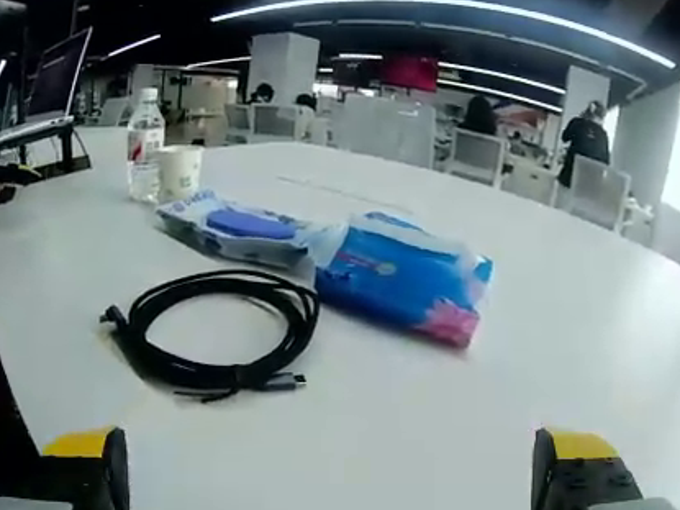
[request] In normalised coordinates running from -1 at the right edge to +1 at the left edge, is the bottle at pixel (148,122)'s horizontal coordinate positive or negative?
[reply] positive
[request] In top-left-origin pixel coordinates, is the y of the bottle at pixel (148,122) minus the y of the blue tissue pack at pixel (407,277) negative or positive?
[reply] negative
[request] For a person facing the camera, which one is on their left, the bottle at pixel (148,122) or the blue tissue pack at pixel (407,277)?
[reply] the blue tissue pack
[request] To put the paper cup at pixel (181,159) dead centre, is aiming the camera a bit more to the right the correct fix?
[reply] no
[request] Trimming the picture strip by strip from its top, does the blue tissue pack at pixel (407,277) survive longer than the paper cup at pixel (181,159)?
[reply] yes
